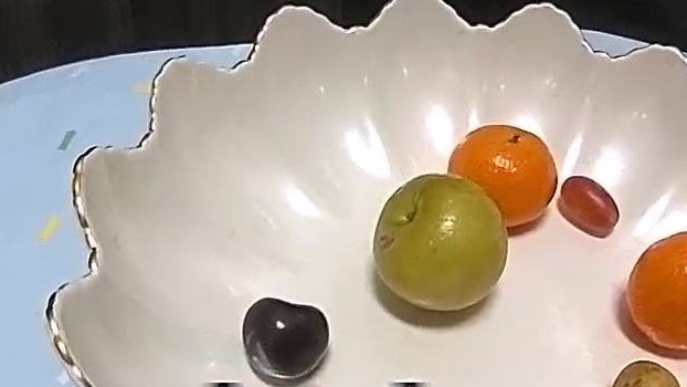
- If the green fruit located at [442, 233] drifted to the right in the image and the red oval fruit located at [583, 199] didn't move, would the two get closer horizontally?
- Yes.
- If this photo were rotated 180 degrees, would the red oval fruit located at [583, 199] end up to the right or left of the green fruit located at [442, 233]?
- Left.
